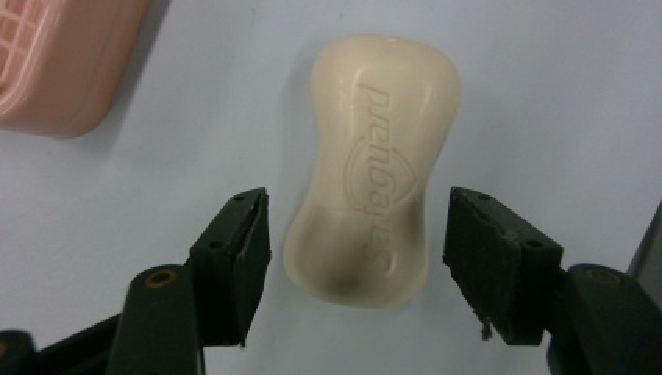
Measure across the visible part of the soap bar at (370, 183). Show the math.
Real size: about 9.2 cm
Endpoints: (351, 305), (393, 38)
Apparent size = sqrt((393 - 351)^2 + (305 - 38)^2) = 270 px
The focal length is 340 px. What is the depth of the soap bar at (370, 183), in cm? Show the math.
Distance = focal length * real size / apparent size = 340 * 9.2 / 270 = 11.6 cm
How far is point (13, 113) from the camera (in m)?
0.104
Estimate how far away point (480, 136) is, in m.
0.137
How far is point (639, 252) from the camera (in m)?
0.140
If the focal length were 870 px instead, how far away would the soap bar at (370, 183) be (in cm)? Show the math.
Distance = focal length * real size / apparent size = 870 * 9.2 / 270 = 29.6 cm
